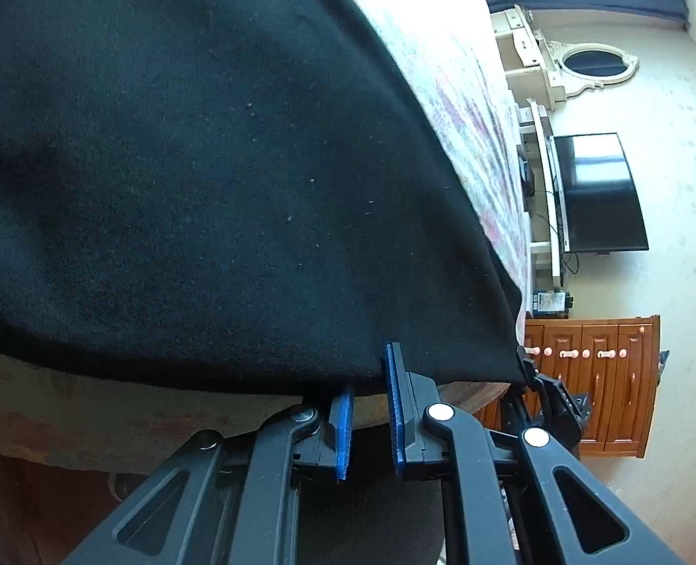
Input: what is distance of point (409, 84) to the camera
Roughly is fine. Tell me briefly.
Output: I'd say 188mm.
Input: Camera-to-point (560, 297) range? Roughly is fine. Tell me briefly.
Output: 1282mm, roughly.
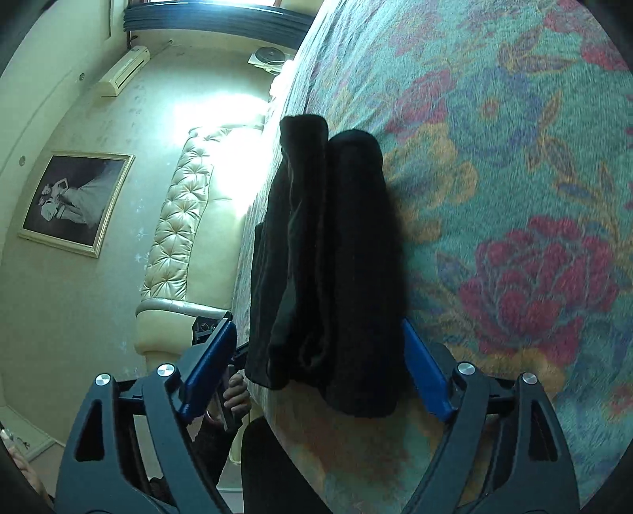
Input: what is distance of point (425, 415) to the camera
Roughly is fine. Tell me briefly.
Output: I'd say 89mm.
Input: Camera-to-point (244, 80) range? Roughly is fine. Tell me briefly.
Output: 1866mm, roughly.
